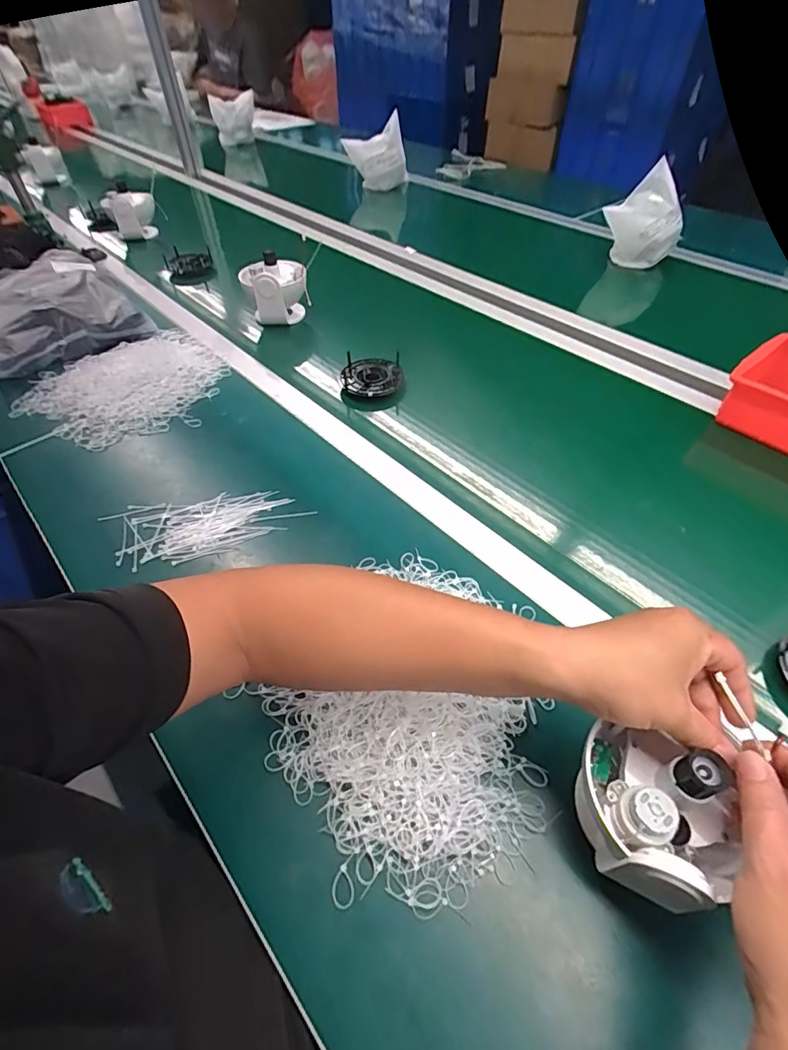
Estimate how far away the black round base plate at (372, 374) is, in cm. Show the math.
Endpoints: (340, 377), (405, 377)
Physical size ≈ 10.3 cm
Size in the image = 405 - 340 = 65 px
Focal length ≈ 480 px
Distance from the camera = focal length * physical size / size in the image = 480 * 10.3 / 65 = 76.1 cm
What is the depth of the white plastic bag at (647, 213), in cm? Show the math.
Endpoints: (660, 157), (660, 262)
Physical size ≈ 21.6 cm
Size in the image = 262 - 157 = 105 px
Distance from the camera = focal length * physical size / size in the image = 480 * 21.6 / 105 = 98.7 cm
